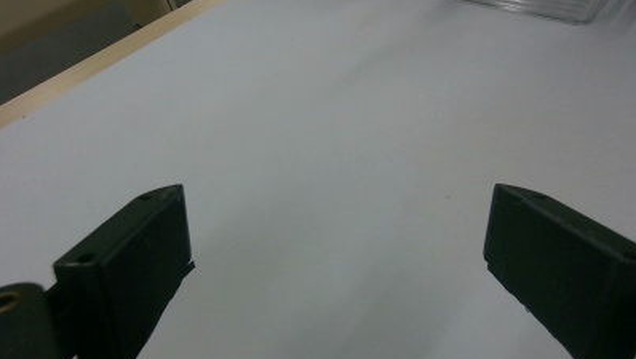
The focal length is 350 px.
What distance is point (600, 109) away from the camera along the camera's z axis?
0.241m

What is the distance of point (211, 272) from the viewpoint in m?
0.199

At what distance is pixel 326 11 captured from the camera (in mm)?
372

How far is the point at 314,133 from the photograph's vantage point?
0.260 m

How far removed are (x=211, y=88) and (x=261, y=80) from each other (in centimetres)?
4.6

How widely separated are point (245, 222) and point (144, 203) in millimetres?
136

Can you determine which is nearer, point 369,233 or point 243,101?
point 369,233

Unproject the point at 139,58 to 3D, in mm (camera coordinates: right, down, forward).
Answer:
(-190, -129, 361)

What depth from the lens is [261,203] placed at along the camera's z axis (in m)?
0.226

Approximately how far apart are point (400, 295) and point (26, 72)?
2186 millimetres

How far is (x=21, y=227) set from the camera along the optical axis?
0.778 ft

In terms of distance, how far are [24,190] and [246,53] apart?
22.0 centimetres

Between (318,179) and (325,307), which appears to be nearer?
(325,307)

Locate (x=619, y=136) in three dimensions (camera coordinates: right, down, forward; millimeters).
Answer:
(193, -28, 225)

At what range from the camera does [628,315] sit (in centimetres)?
6.3

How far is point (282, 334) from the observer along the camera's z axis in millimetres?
174

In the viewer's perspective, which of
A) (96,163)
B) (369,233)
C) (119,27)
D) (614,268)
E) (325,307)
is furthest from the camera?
(119,27)

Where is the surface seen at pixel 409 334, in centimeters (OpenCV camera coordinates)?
(4.4, 7.4, 16.7)

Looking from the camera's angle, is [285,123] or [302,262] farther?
[285,123]

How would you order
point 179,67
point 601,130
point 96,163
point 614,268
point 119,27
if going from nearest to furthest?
point 614,268, point 601,130, point 96,163, point 179,67, point 119,27

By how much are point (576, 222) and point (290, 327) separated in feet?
0.458

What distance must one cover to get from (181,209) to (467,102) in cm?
23.5

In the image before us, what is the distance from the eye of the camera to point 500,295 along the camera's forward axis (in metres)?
0.174
